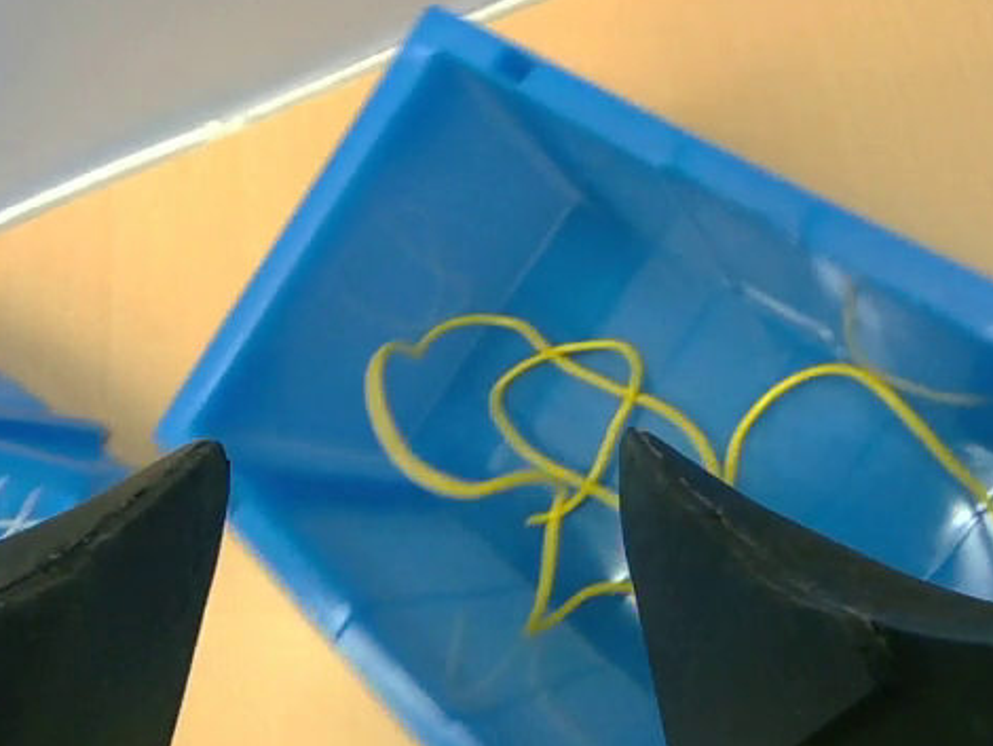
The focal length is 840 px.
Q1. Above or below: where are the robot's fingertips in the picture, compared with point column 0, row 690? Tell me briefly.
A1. The robot's fingertips appear above point column 0, row 690 in the picture.

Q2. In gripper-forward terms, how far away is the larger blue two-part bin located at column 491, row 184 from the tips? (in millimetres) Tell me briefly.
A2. About 142 mm along the axis.

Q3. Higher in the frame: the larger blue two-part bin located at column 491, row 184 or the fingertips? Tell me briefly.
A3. The larger blue two-part bin located at column 491, row 184 is higher in the frame.

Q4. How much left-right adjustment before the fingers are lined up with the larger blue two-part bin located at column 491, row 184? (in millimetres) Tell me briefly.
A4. About 20 mm to the right.

